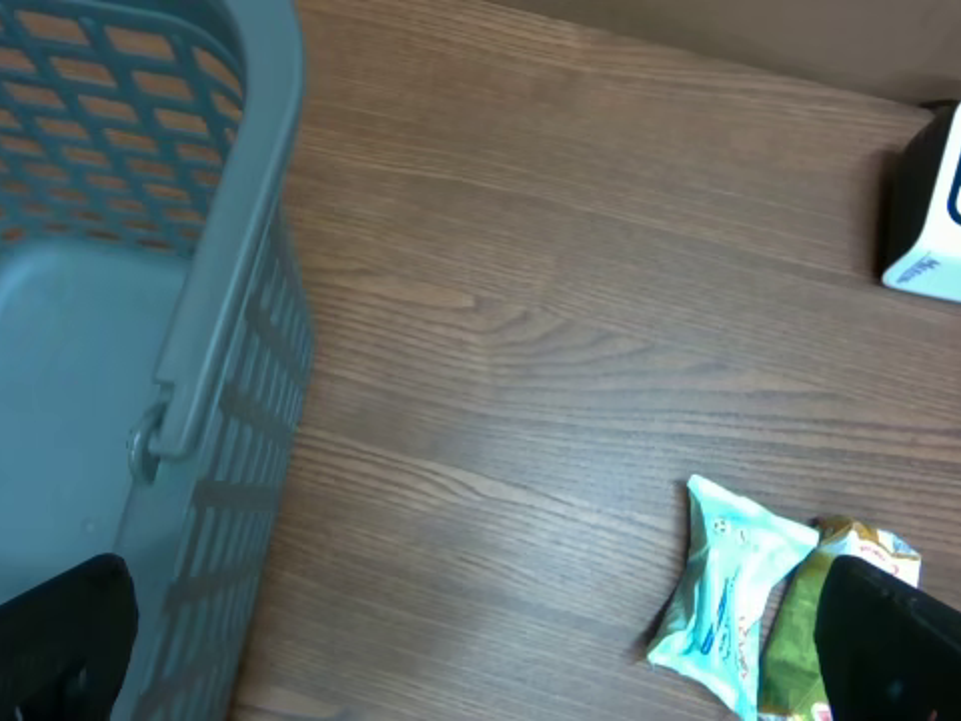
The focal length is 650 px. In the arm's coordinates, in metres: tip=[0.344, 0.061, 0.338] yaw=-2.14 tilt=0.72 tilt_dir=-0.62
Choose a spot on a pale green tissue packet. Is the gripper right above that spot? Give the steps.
Pale green tissue packet: pixel (749, 543)
Going straight down, the gripper lands at: (441, 552)
Gap right in the image ≈ 0.193 m
Gap up in the image ≈ 0.006 m
Image right, in the arm's axes = (cos(yaw), sin(yaw)) = (cos(-2.14), sin(-2.14)) = (-0.539, -0.842)
Image up, in the arm's axes = (-sin(yaw), cos(yaw)) = (0.842, -0.539)
Move = gap right × image right + gap up × image up = 0.193 × (-0.539, -0.842) + 0.006 × (0.842, -0.539) = (-0.099, -0.166) m
New position = tip + move = (0.344, 0.061) + (-0.099, -0.166) = (0.245, -0.105) m
Length of the move = √((-0.099)² + (-0.166)²) = 0.193 m
Lined up (within 0.02 m)? 0.193 ≥ 0.02, so no
